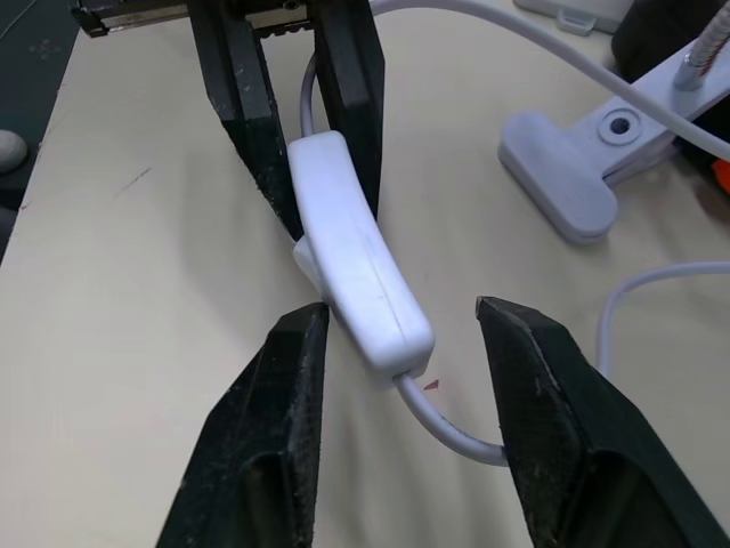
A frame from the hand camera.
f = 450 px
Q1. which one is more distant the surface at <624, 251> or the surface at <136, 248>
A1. The surface at <624, 251>.

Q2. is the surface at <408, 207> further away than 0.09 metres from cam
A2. Yes.

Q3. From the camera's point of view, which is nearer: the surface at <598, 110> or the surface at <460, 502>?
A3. The surface at <460, 502>.

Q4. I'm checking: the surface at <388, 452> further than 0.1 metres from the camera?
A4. Yes.

